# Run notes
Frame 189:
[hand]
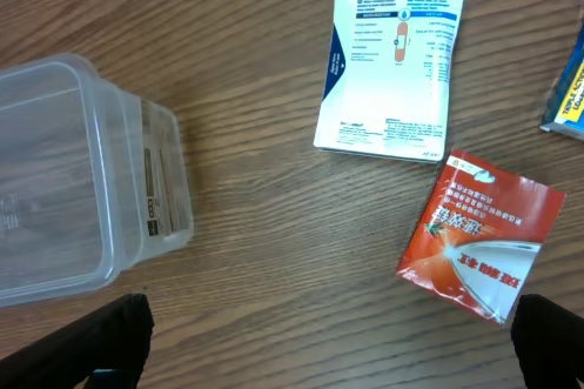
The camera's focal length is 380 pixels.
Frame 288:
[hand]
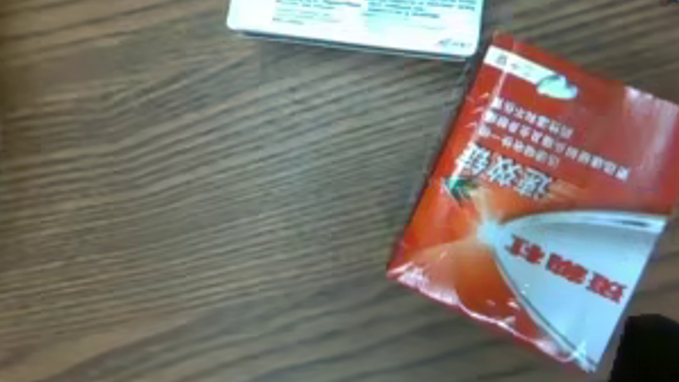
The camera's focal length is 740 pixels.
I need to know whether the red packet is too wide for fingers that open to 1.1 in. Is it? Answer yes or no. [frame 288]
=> Yes.
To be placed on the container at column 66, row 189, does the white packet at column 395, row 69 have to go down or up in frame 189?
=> Down.
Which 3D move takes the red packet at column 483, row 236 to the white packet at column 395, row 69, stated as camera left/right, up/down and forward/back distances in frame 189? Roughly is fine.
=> 2 in left; 4 in up; 0 in forward.
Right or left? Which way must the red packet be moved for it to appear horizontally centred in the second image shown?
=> Left.
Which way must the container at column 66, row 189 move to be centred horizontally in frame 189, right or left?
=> Right.
